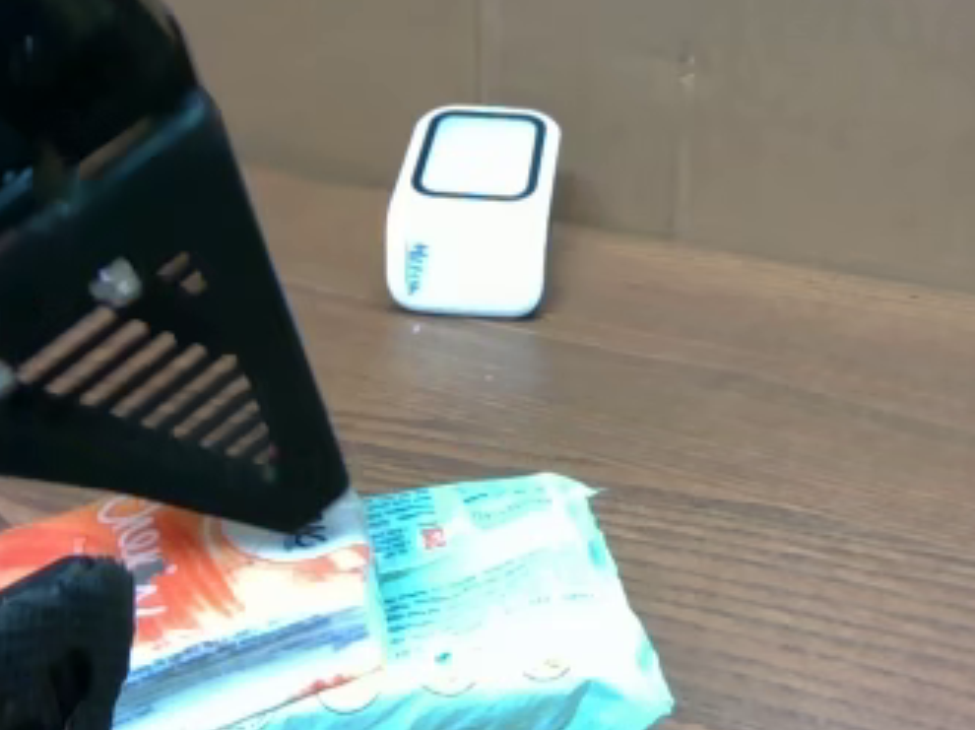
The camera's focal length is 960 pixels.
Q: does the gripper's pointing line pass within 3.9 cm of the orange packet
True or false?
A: False
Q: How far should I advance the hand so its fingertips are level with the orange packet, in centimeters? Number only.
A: 6.5
